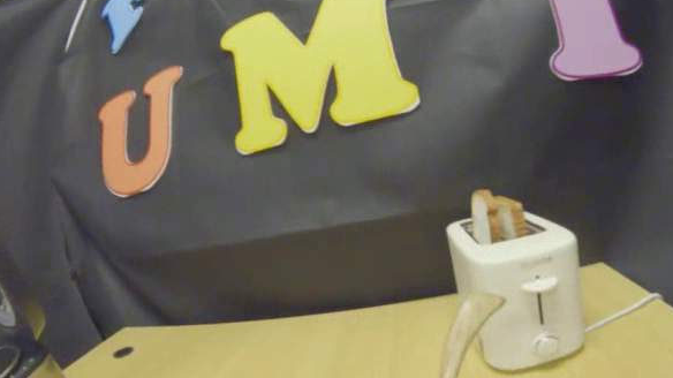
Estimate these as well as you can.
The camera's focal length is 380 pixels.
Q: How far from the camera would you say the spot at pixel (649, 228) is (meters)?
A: approximately 0.454 meters
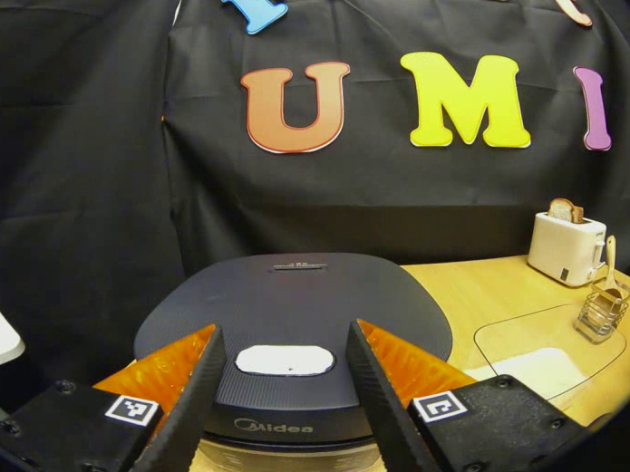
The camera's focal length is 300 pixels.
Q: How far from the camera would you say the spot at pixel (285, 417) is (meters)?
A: approximately 0.103 meters
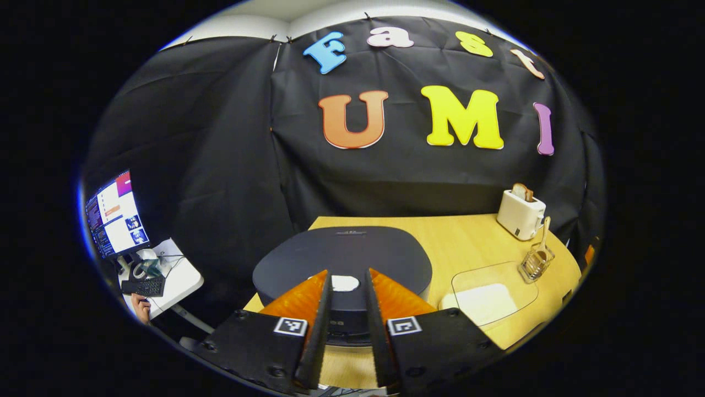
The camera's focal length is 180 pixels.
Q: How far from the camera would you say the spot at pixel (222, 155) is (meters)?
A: approximately 0.587 meters
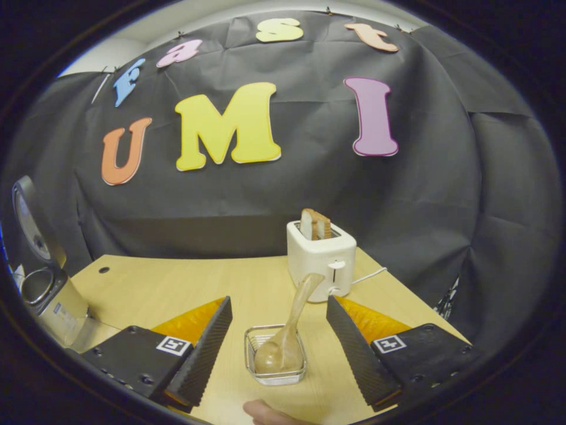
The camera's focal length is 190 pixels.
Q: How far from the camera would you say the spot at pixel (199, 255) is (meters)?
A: approximately 0.642 meters
